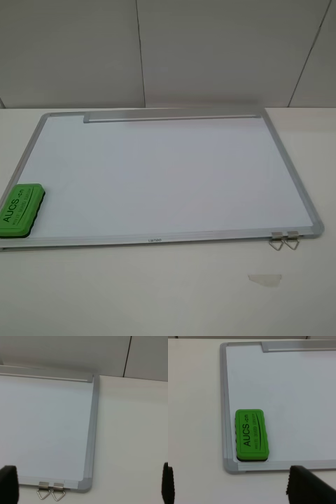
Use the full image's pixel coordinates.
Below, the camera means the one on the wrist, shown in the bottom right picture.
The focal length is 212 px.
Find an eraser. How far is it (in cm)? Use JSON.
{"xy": [251, 435], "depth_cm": 36.5}
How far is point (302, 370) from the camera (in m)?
0.51
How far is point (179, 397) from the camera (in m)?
0.45
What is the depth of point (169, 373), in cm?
48.7
